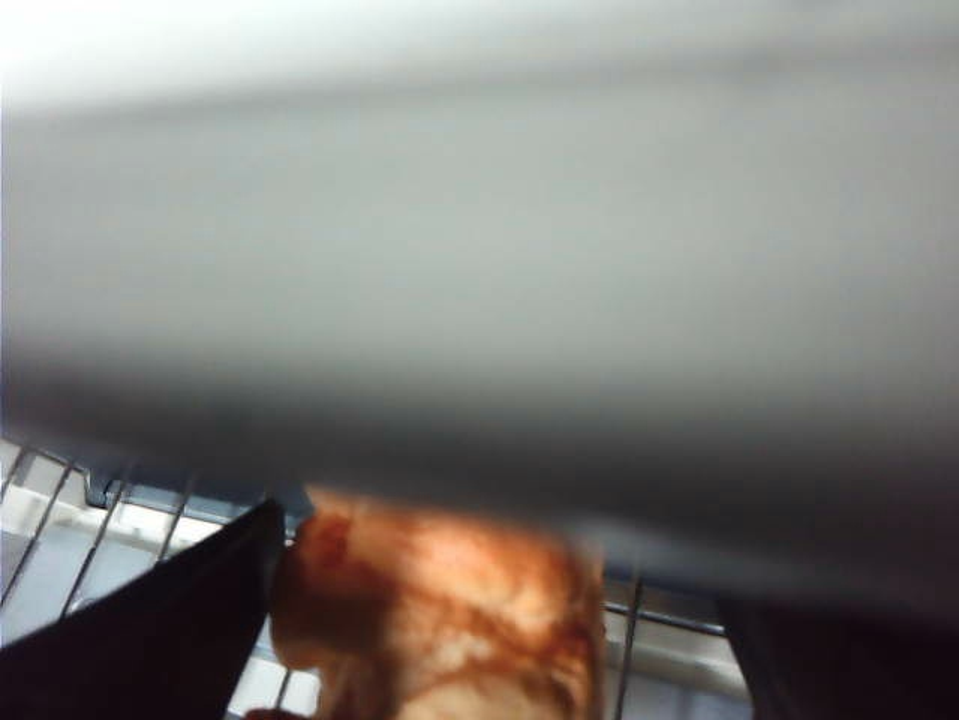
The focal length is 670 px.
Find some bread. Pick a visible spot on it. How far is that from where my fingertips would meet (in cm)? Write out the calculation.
Where the fingertips would meet: pixel (496, 520), depth ≈ 12.3 cm
Bread: pixel (450, 615), depth ≈ 9.4 cm
Forward = object depth - fingertip depth = 9.4 - 12.3 = -2.9 cm
Right of the fingertips ≈ -0.7 cm
Down from the fingertips ≈ 0.6 cm
Total distance = sqrt(forward^2 + right^2 + down^2) = sqrt((-2.9)^2 + (-0.7)^2 + 0.6^2) = 3.0 cm
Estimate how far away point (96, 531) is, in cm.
23.1
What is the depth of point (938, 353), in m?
0.109
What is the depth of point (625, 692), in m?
0.162
